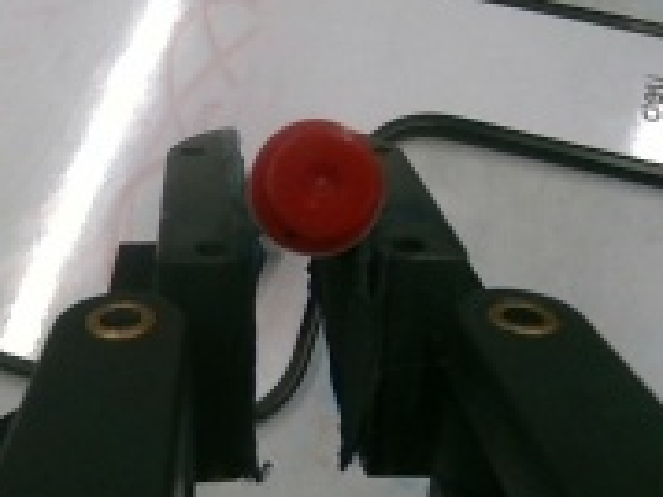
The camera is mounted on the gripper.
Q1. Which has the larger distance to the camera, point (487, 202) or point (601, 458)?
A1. point (487, 202)

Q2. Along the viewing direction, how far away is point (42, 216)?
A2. around 7.0 inches

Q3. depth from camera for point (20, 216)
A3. around 7.0 inches

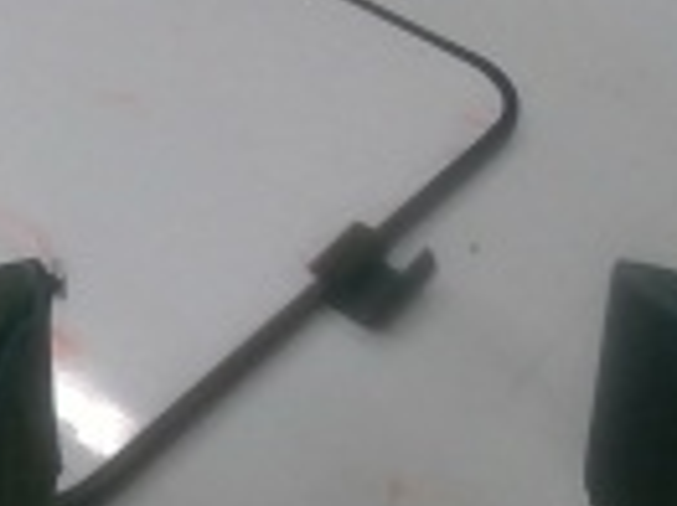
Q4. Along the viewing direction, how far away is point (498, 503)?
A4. around 7.4 inches

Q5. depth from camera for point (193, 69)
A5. around 10.0 inches

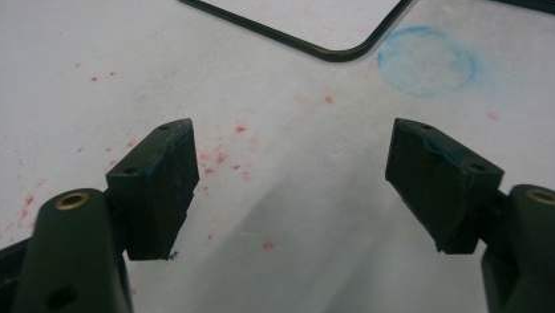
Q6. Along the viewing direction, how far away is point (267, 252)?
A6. around 4.4 inches

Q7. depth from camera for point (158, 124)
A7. around 6.0 inches

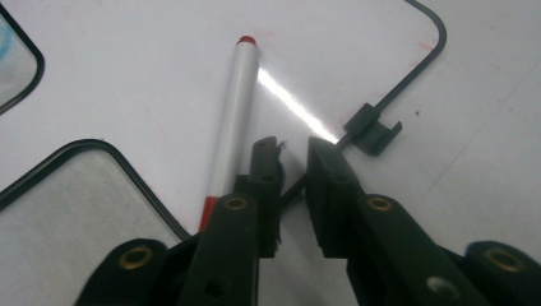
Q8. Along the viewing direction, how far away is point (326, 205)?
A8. around 3.0 inches

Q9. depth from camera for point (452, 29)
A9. around 5.6 inches

